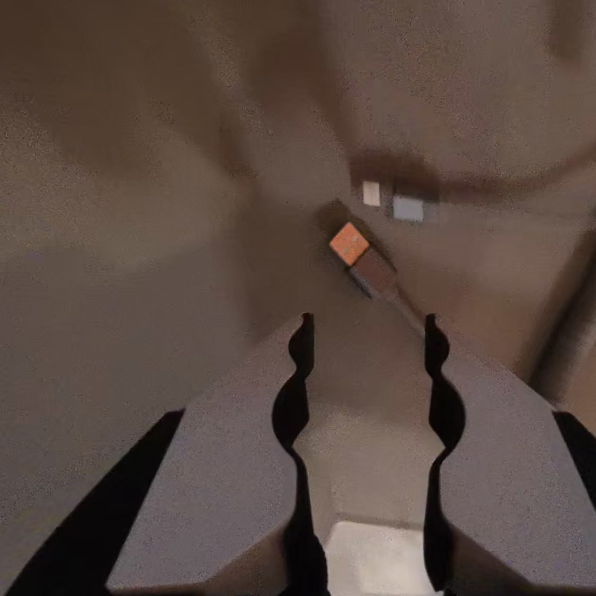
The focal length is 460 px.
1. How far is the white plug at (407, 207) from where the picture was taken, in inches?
about 7 inches
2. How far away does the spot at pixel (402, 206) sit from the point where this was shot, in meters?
about 0.18 meters
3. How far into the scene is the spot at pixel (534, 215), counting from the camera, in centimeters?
about 19 centimeters
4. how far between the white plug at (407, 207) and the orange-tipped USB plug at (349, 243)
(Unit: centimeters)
about 3 centimeters
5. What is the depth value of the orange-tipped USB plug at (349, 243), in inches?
about 7 inches
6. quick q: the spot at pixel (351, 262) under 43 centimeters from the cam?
yes
